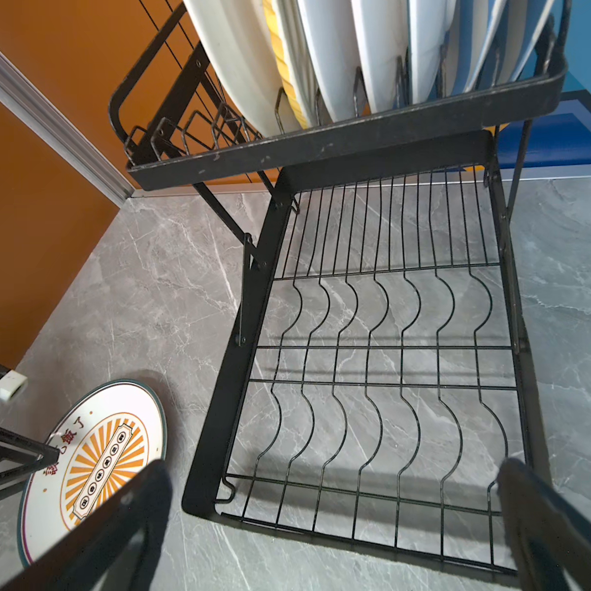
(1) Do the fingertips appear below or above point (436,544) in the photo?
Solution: above
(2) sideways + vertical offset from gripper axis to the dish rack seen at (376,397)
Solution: right: 0.042 m, then down: 0.164 m
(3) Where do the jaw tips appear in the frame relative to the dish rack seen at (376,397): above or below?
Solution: below
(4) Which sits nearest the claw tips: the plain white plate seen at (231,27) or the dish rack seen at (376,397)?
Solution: the plain white plate
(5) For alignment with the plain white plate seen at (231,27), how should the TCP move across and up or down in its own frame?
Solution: left: 0.052 m, then up: 0.122 m
